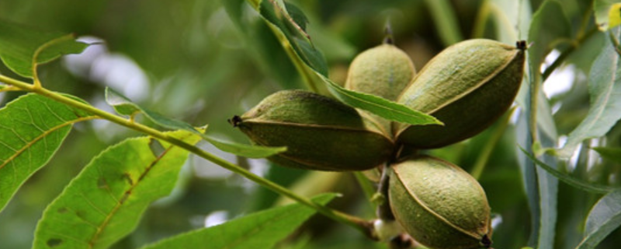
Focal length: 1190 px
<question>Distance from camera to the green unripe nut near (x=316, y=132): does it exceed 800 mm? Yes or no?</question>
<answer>no</answer>
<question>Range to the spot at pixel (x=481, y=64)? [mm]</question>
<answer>346 mm</answer>
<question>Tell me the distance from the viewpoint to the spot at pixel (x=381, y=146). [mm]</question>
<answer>356 mm</answer>
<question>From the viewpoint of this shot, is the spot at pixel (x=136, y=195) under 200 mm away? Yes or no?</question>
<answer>no</answer>
